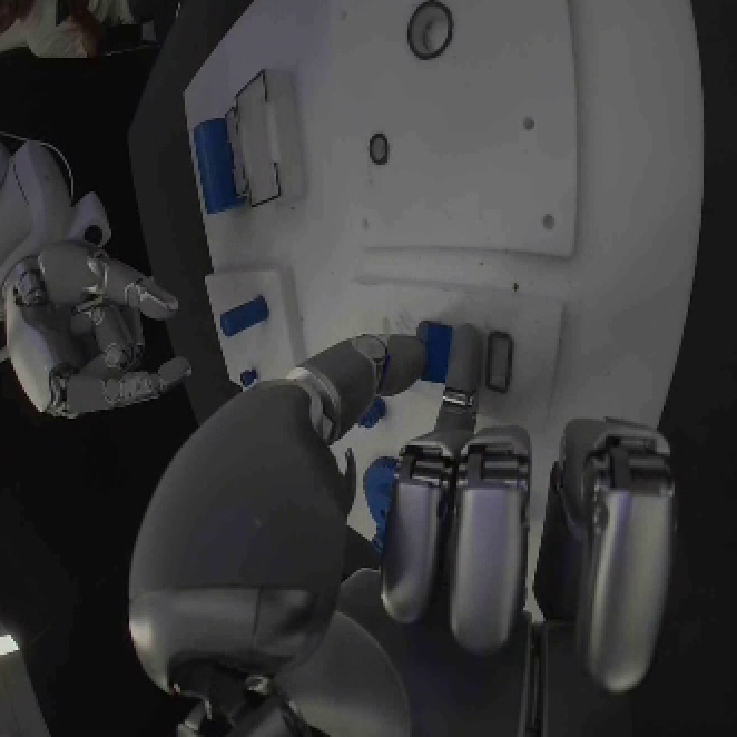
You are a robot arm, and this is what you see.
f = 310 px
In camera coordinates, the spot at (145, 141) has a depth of 37.4 centimeters.
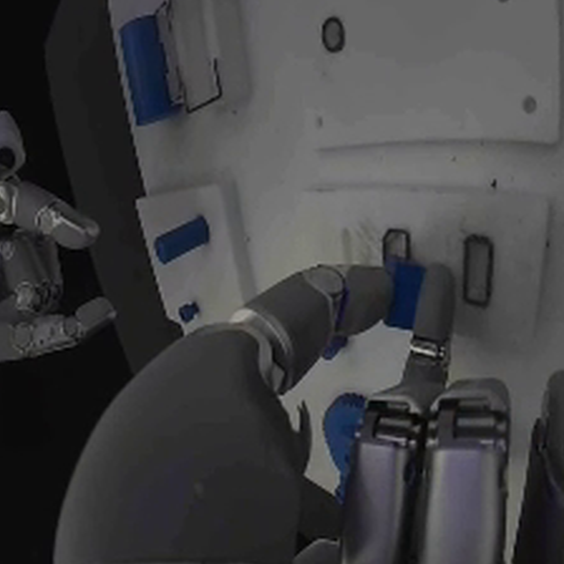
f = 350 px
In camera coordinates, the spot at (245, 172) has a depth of 21.7 centimeters.
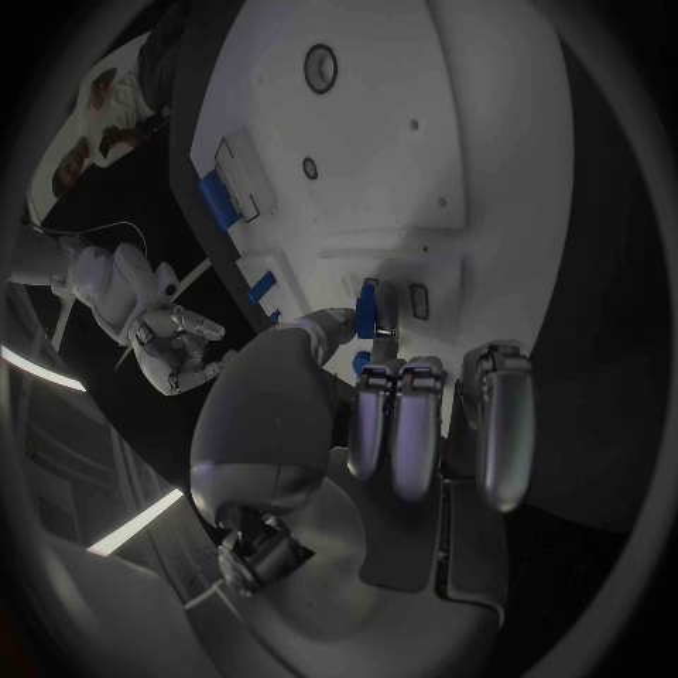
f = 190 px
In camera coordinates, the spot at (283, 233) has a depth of 18.3 centimeters.
